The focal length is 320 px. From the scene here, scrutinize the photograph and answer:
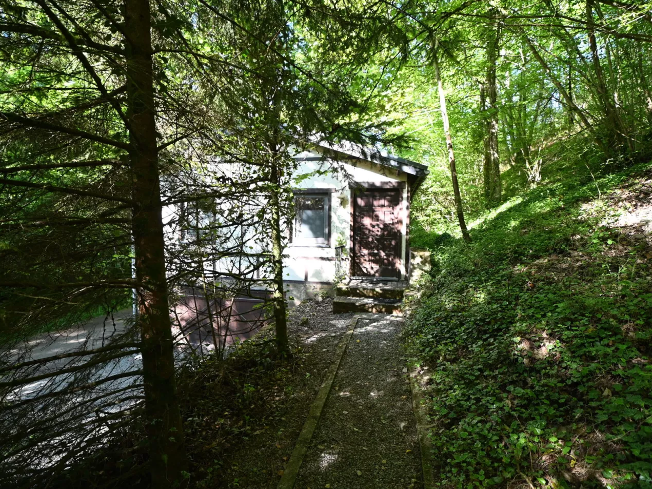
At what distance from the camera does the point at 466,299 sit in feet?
19.4

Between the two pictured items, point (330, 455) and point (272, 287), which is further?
point (272, 287)

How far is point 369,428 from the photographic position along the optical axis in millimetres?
3798

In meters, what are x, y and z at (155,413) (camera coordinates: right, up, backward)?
(-1.44, -1.42, -2.75)

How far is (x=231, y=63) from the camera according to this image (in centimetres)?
284

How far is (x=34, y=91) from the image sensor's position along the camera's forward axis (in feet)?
8.05

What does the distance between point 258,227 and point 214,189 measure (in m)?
1.16

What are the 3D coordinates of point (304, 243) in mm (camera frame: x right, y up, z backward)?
(-662, 43, -10245)

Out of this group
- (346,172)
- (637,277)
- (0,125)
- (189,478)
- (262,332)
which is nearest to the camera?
(0,125)

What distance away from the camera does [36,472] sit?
2.21 m

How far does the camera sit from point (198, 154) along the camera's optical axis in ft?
11.9

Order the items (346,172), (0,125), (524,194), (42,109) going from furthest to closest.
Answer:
1. (524,194)
2. (346,172)
3. (42,109)
4. (0,125)

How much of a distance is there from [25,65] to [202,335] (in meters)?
8.30

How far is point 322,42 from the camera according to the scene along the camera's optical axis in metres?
3.55

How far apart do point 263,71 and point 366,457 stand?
4.03 metres

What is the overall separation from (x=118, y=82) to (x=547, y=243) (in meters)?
7.06

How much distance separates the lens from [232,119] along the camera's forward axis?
331 cm

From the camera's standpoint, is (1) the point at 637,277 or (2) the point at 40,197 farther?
(1) the point at 637,277

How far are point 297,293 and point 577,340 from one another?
7904mm

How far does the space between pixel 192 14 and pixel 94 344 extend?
132 inches

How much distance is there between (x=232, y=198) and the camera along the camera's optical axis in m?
3.25

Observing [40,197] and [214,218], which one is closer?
[40,197]

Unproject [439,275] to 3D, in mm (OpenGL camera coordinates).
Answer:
(2896, -790, -8183)
